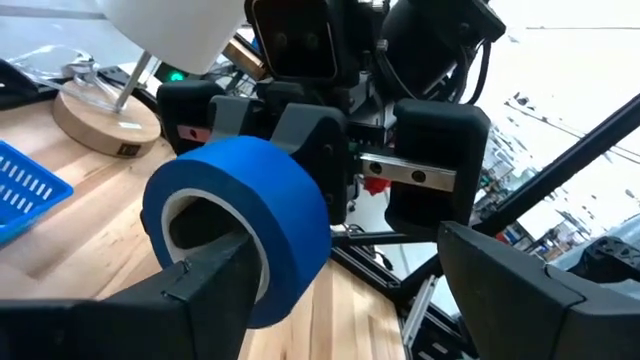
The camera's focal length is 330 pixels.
Gripper needs to go left or right to reach the basket located at (34, 189)? Tell me briefly.
Pretty sure it's left.
The blue tape roll located at (236, 171) is on the left or the right of the end effector? Tell me briefly.
Easy: left.
gripper pushed 86 millimetres where it points... still short of the basket located at (34, 189)?
yes
From where this photo was taken, how far away is the blue tape roll located at (236, 171) (millimeters)? Tell me briefly.
Its depth is about 90 millimetres.
